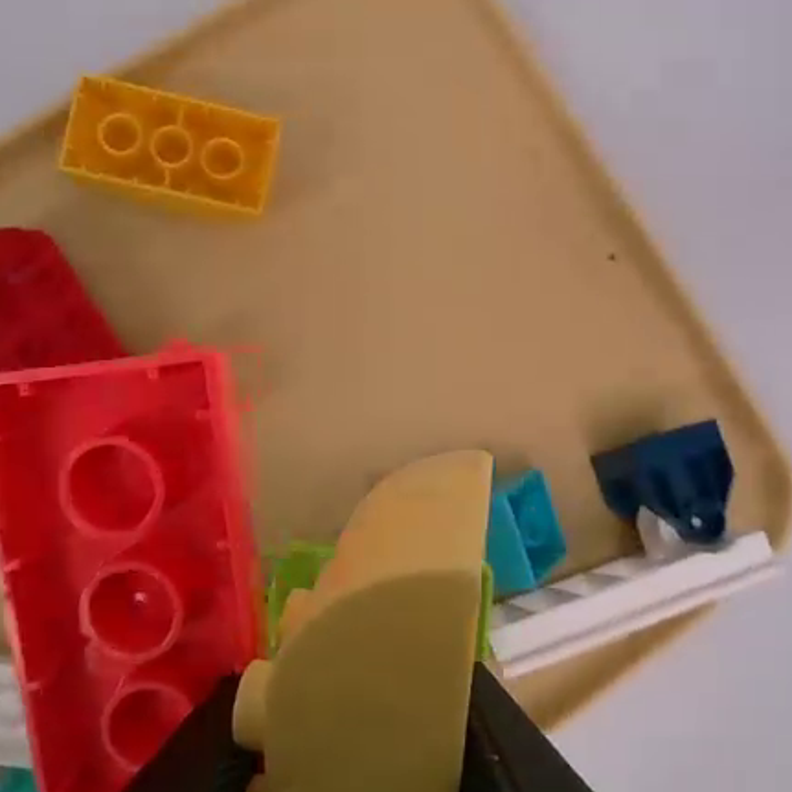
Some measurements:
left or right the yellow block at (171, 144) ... Left
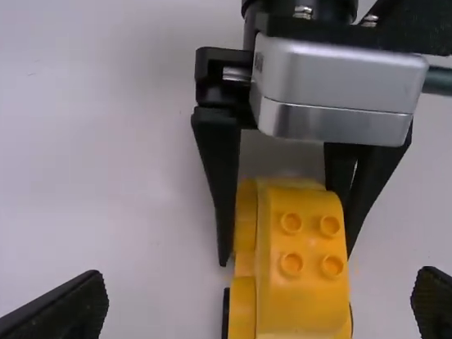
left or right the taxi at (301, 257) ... Right
